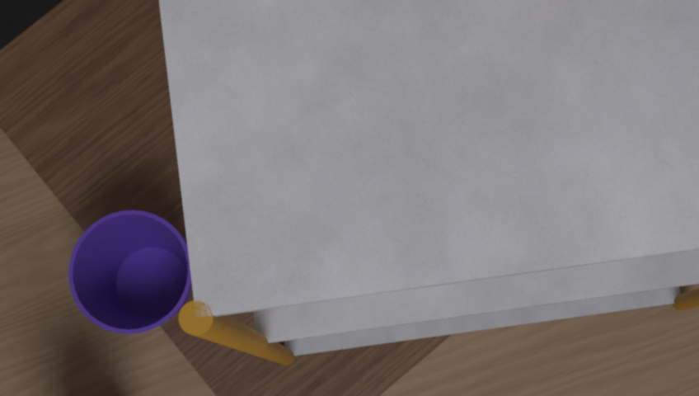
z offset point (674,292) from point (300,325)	24.9 cm.
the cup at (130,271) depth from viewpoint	95.5 cm.
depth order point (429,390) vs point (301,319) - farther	Point (429,390).
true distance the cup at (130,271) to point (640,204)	57.7 cm.
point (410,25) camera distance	46.3 cm.
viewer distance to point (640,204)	45.1 cm.
